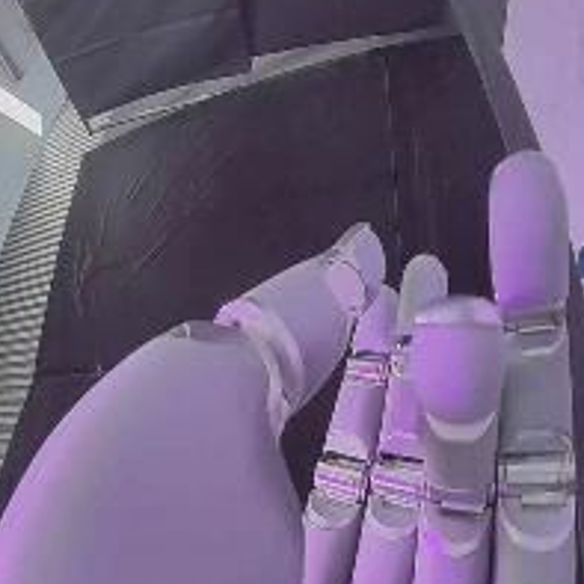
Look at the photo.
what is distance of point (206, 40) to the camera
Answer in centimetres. About 117.4 centimetres from the camera.
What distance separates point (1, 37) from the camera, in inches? That's 76.1 inches.
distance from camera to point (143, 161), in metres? Point (143, 161) sits about 1.228 metres away.
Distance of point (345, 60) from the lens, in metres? Maybe 1.132 metres.
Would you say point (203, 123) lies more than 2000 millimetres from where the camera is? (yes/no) No
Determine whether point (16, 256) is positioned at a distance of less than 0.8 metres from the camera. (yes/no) No
